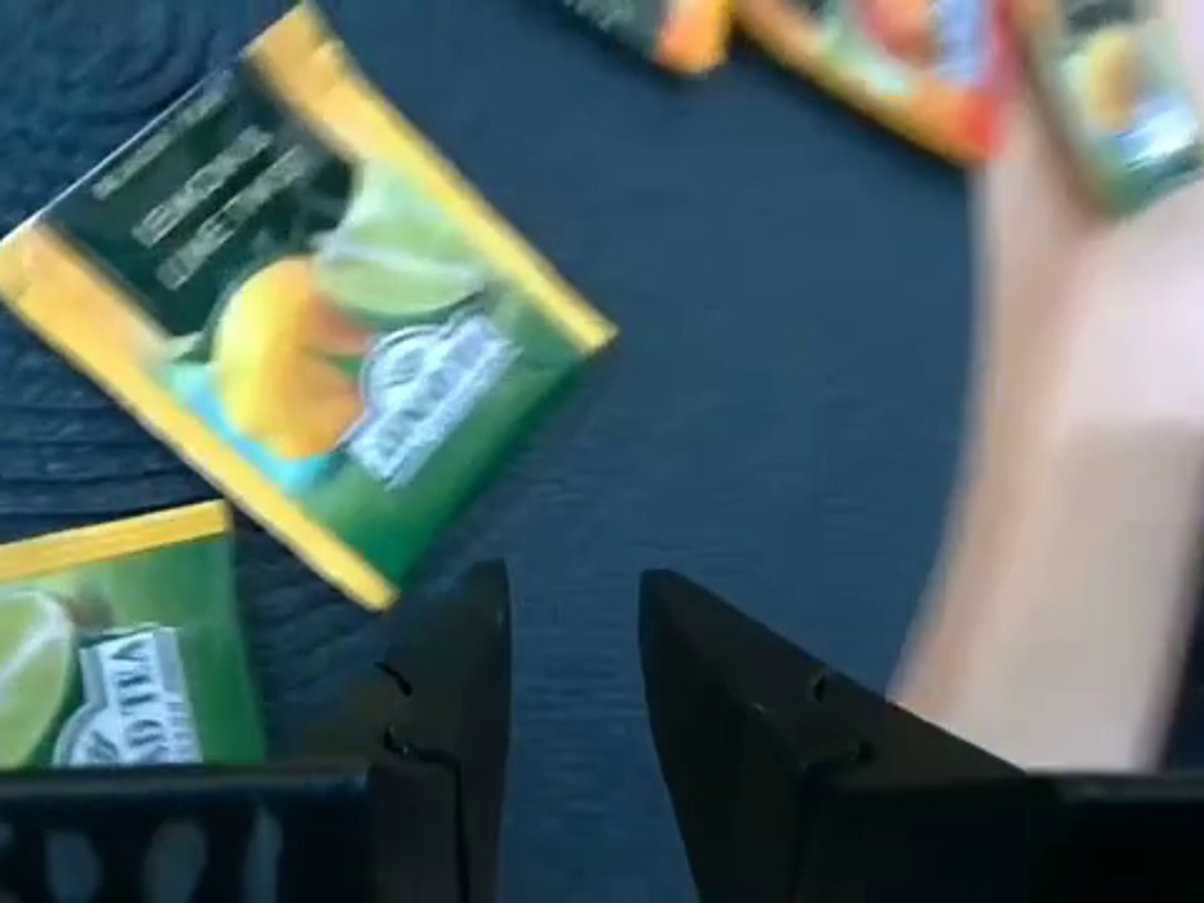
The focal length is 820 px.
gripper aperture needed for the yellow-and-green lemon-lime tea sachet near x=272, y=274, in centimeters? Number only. 7.7
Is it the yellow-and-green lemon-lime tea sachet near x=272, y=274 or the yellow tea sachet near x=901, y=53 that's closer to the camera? yellow-and-green lemon-lime tea sachet
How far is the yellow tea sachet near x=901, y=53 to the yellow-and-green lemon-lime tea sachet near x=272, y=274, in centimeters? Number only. 15.9
